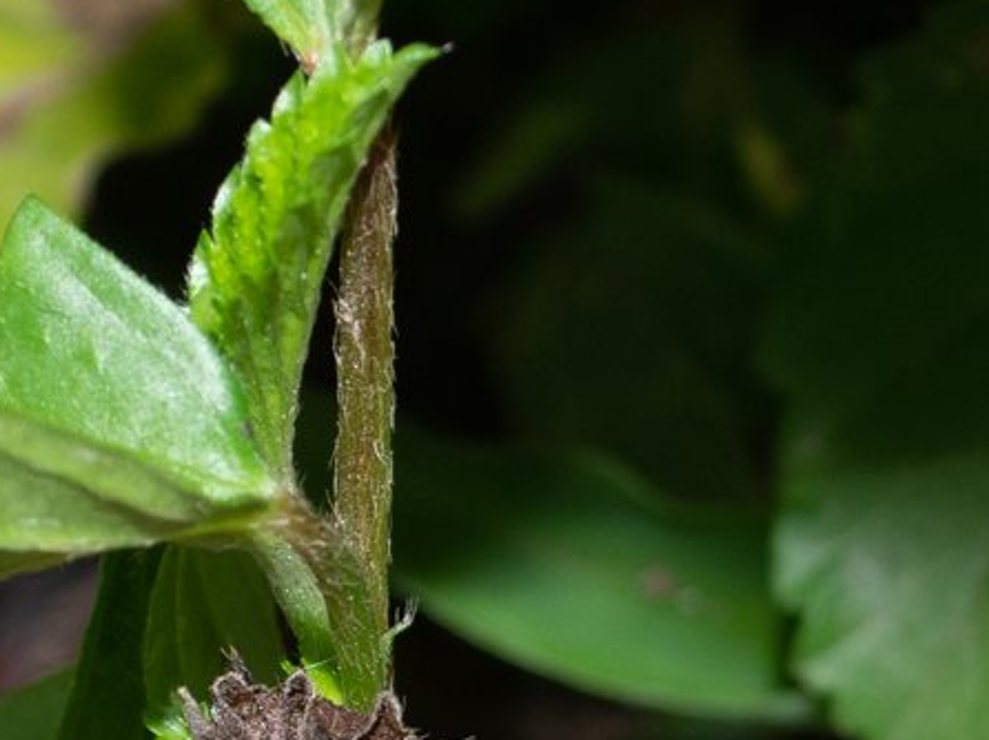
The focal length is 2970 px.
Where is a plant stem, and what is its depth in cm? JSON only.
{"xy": [366, 382], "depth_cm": 7.4}
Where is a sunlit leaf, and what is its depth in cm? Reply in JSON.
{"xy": [289, 229], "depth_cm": 6.9}
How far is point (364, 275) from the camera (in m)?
0.07
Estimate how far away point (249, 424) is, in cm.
7.0
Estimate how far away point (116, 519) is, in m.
0.07
